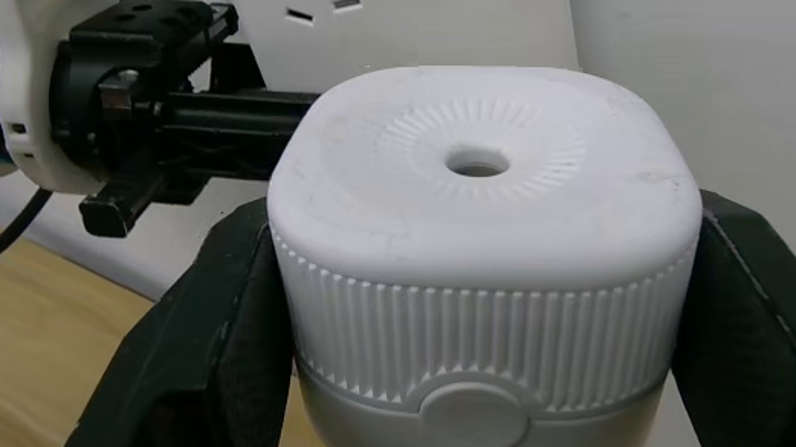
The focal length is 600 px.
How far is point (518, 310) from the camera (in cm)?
6.6
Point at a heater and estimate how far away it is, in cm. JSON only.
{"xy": [480, 234], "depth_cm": 6.7}
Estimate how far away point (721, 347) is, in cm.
7.2
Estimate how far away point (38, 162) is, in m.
0.165
